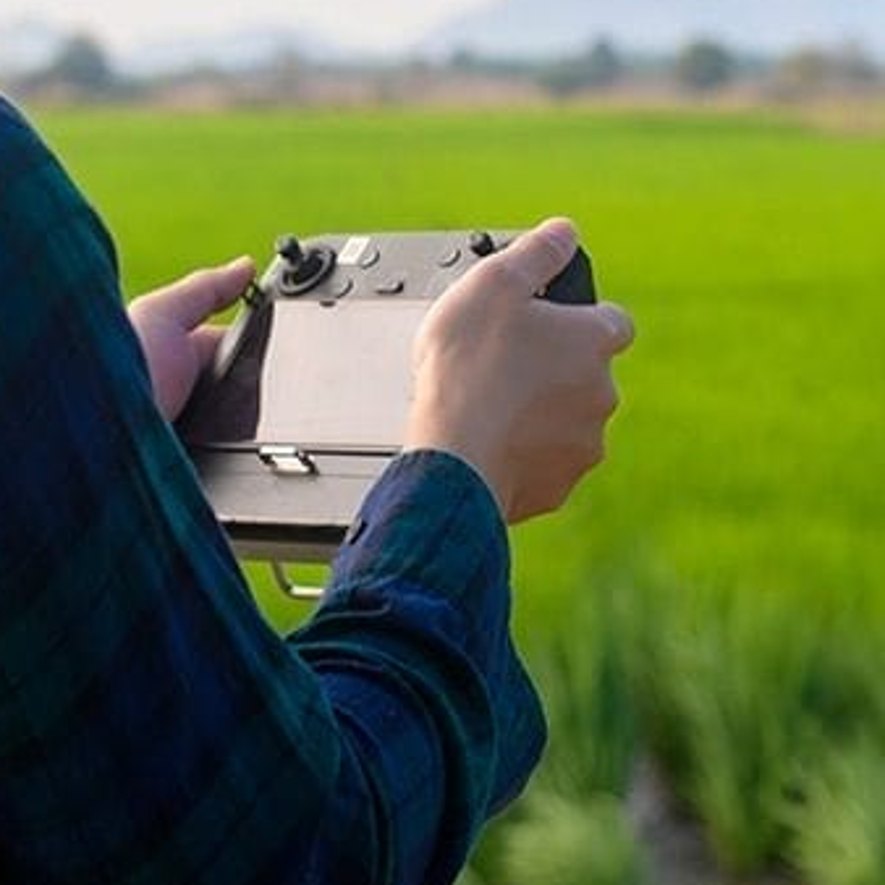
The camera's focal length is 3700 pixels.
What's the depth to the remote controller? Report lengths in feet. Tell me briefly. Seen from the camera, the remote controller lies at a depth of 5.6 feet.
